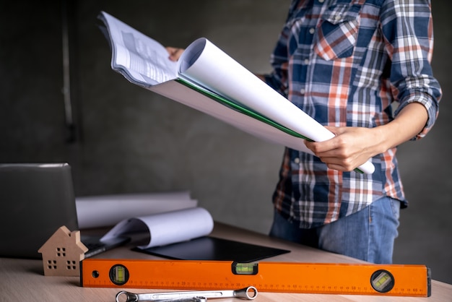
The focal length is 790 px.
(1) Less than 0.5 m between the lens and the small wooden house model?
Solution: no
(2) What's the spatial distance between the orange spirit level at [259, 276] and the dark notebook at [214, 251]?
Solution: about 0.25 m
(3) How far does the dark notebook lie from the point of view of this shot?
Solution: about 1.34 m
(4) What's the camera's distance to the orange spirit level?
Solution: about 1.09 m
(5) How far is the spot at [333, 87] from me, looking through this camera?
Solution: about 1.40 m
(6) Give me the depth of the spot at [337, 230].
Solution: about 1.38 m
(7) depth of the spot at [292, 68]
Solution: about 1.47 m
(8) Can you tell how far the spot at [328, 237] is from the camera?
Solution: about 1.39 m
